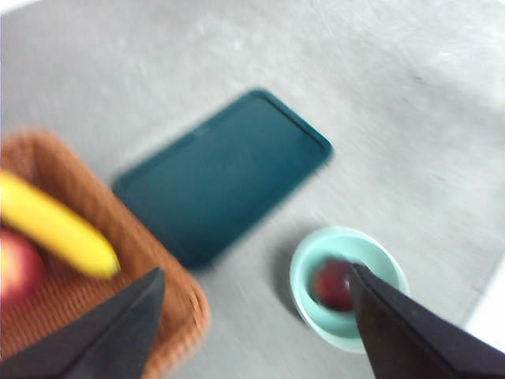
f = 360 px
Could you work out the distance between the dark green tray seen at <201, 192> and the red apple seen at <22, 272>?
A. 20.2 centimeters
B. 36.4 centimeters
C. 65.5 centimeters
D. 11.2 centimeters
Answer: A.
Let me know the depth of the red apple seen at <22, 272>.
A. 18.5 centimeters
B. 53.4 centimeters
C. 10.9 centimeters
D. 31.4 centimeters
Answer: D.
